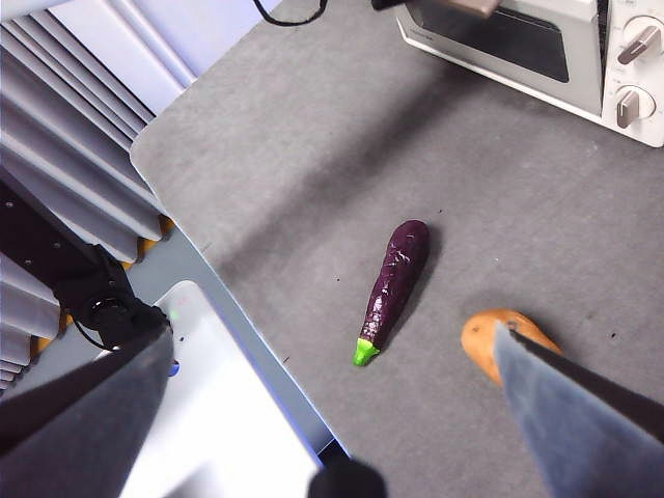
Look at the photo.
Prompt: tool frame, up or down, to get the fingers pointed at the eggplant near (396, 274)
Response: down

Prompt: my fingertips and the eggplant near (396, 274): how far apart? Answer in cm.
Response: 36.0

